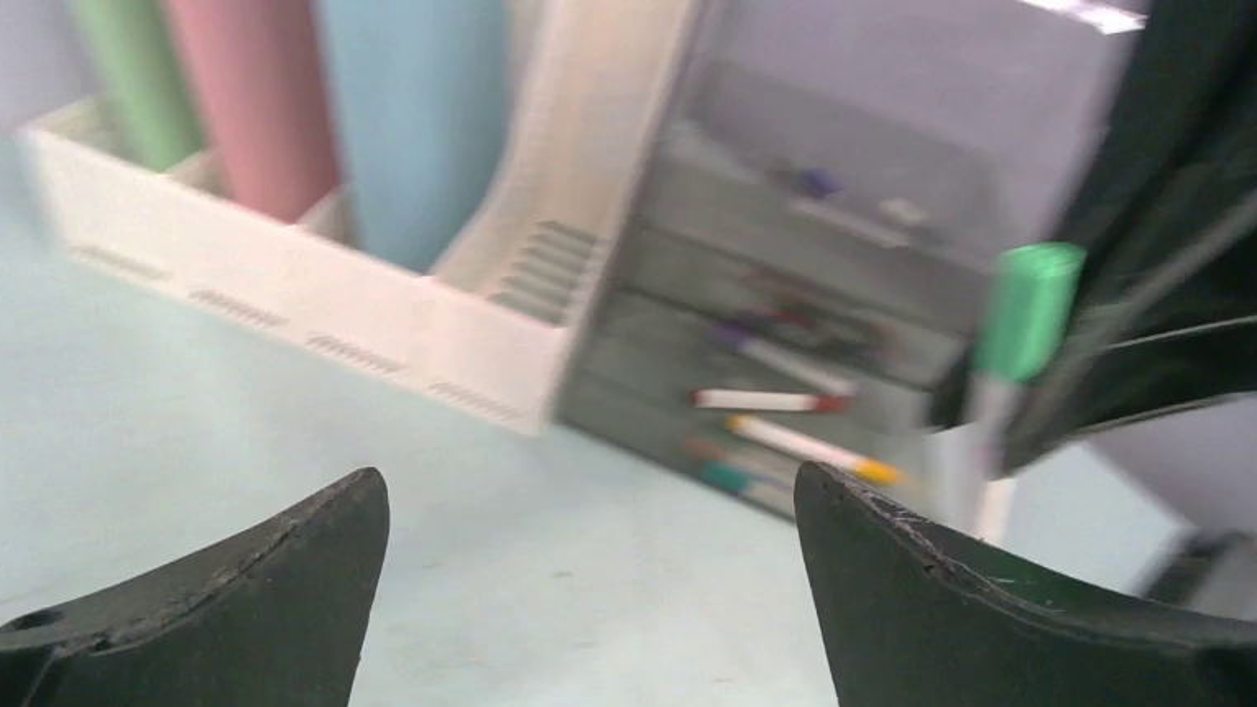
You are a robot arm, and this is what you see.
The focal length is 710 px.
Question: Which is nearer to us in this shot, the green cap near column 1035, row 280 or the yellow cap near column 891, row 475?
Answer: green cap

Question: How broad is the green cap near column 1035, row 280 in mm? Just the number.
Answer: 17

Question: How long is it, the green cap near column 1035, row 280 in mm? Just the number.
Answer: 30

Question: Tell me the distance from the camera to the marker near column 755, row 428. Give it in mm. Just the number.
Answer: 489

